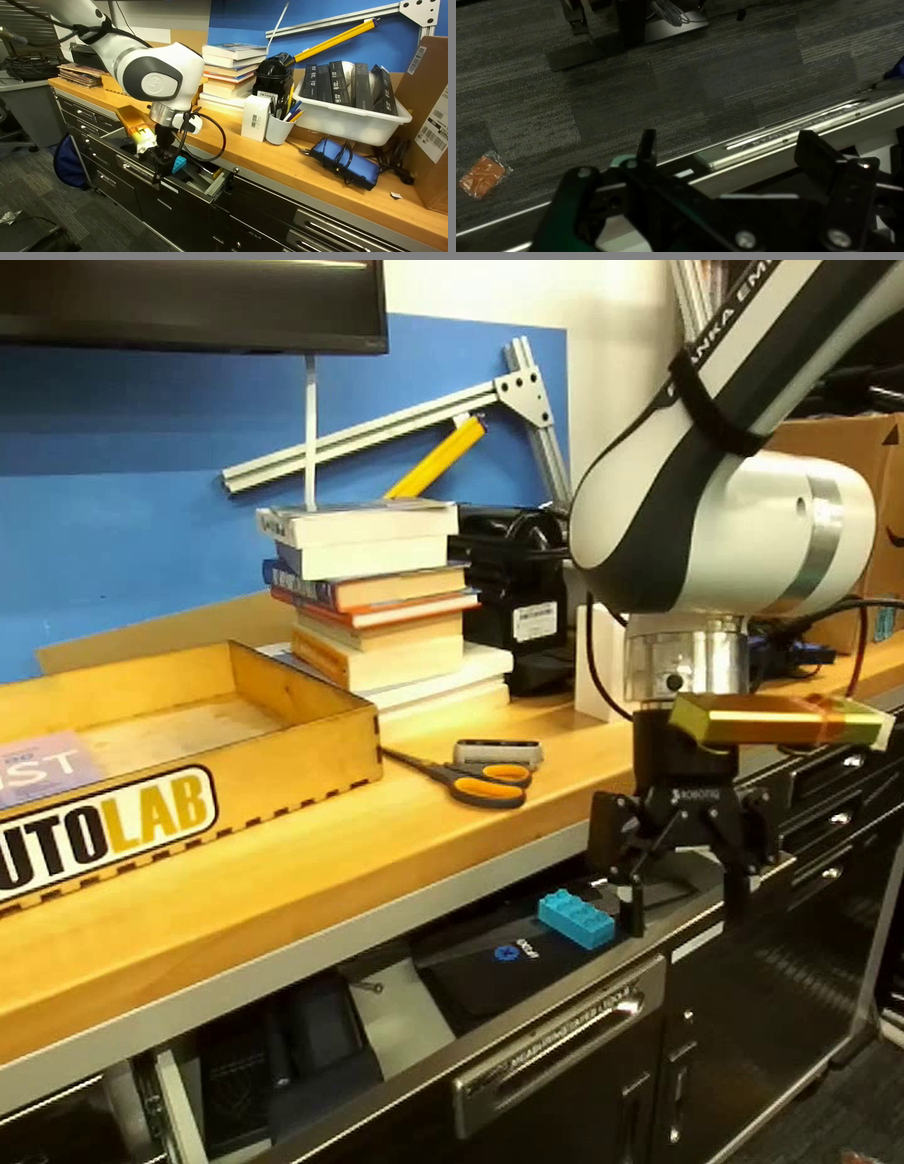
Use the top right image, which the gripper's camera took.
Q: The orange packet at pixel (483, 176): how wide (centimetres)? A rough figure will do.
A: approximately 12 centimetres
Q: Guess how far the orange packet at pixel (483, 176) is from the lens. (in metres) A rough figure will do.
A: approximately 1.06 metres
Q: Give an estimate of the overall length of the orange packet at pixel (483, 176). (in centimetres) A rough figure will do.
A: approximately 19 centimetres
